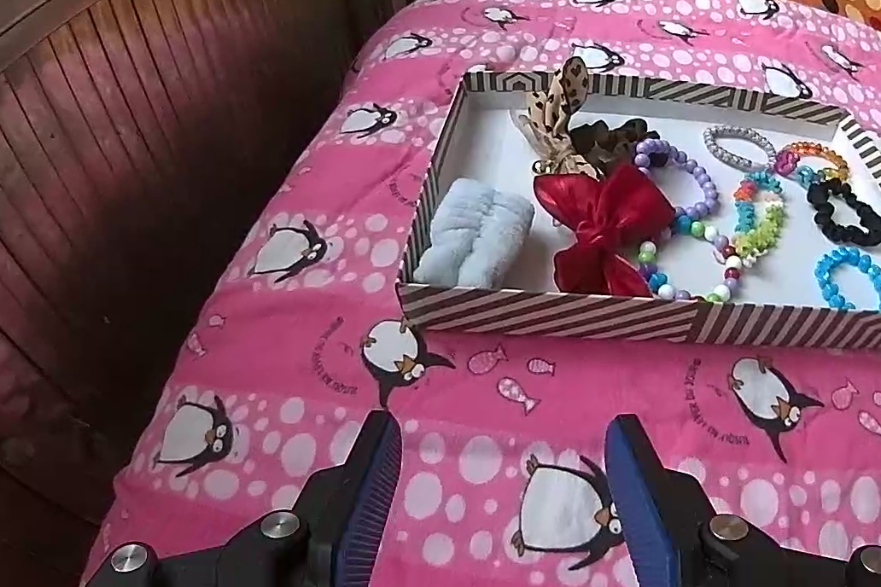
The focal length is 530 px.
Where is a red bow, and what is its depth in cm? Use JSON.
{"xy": [618, 212], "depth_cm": 29.1}
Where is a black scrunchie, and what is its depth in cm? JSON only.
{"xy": [827, 189], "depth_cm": 32.9}
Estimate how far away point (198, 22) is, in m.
0.37
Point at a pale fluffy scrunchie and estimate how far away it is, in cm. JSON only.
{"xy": [481, 223], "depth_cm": 27.0}
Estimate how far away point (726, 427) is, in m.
0.23
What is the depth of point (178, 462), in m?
0.22
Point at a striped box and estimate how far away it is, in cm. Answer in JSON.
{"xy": [433, 309], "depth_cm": 25.9}
